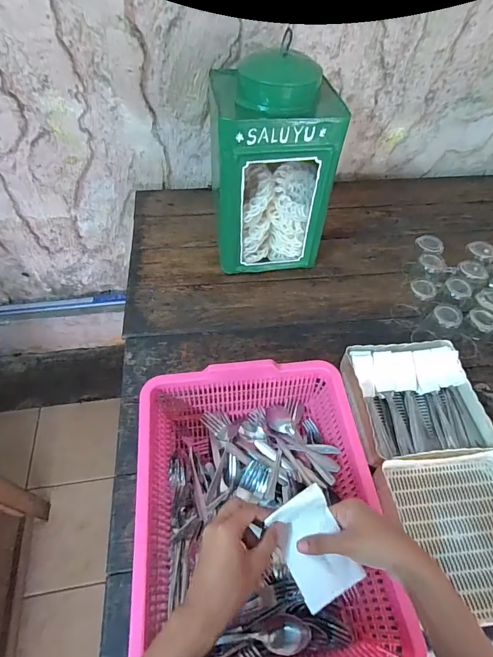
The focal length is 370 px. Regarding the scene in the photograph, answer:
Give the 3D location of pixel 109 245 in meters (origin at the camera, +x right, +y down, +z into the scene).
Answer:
(-0.474, -0.288, 1.283)

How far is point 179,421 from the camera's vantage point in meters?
0.630

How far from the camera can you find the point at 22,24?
0.761 m

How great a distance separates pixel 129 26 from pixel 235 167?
42.6 cm

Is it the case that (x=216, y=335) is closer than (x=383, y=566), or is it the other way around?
(x=383, y=566)

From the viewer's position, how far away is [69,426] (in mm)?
1366

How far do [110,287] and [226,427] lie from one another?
1.003 meters

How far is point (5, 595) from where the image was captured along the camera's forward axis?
90.4 cm

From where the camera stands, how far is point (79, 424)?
1382mm

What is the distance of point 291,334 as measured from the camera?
783 millimetres

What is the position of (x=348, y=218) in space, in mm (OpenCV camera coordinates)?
(278, -301, 1018)

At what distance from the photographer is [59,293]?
139.9 cm

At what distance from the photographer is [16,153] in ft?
3.213

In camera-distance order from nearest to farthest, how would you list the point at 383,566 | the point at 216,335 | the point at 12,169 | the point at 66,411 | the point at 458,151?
the point at 383,566 < the point at 216,335 < the point at 12,169 < the point at 458,151 < the point at 66,411

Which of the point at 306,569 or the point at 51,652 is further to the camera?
the point at 51,652

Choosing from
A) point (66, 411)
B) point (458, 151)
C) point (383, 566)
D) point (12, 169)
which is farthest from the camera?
point (66, 411)

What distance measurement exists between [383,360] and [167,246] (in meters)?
0.570

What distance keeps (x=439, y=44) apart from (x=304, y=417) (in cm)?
91.8

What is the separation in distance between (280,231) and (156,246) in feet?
1.020

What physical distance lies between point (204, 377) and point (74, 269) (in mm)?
979

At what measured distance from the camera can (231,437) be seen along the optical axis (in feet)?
1.996

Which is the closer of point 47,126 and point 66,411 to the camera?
point 47,126

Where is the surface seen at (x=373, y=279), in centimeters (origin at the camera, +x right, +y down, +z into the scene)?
(29.9, -11.6, 87.2)
